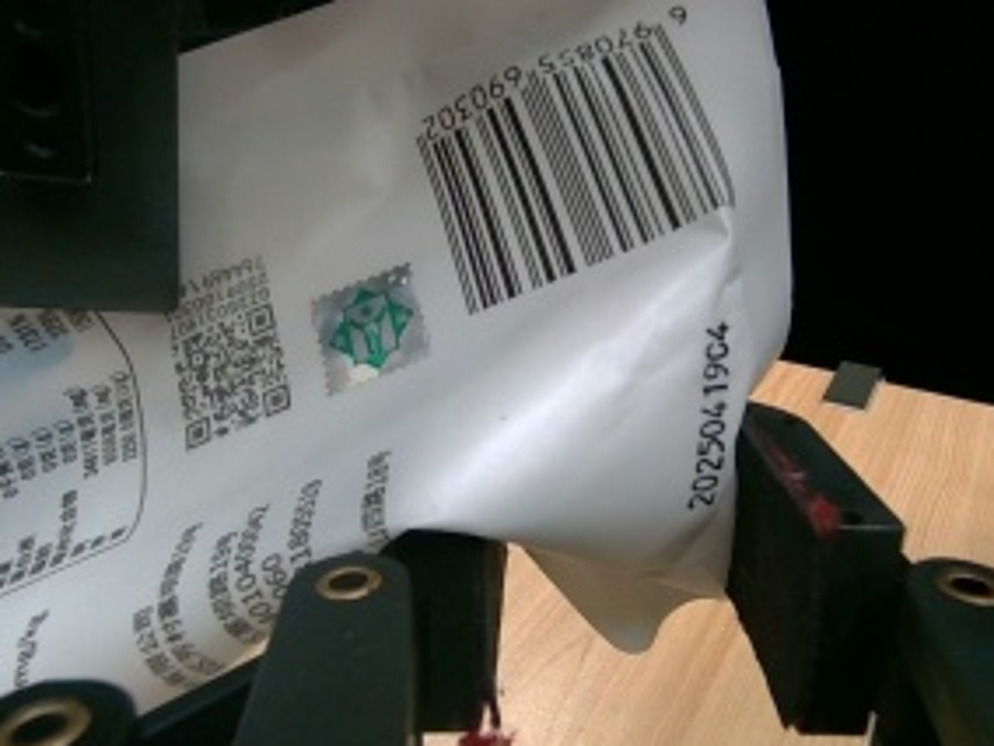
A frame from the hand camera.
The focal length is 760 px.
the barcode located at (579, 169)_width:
0.7 in
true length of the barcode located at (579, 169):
1.1 in
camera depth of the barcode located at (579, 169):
3.0 in
